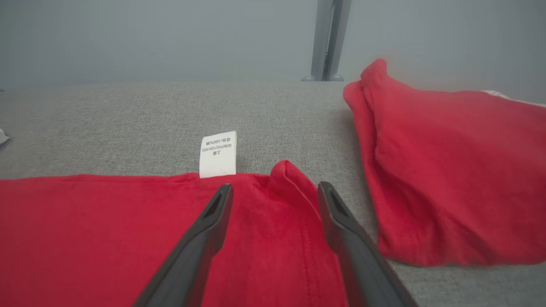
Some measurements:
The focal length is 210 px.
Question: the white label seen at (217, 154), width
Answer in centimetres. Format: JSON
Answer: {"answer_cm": 2.5}

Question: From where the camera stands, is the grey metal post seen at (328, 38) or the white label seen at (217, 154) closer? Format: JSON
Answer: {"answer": "white label"}

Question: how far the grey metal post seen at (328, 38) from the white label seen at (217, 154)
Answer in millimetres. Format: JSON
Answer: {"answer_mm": 502}

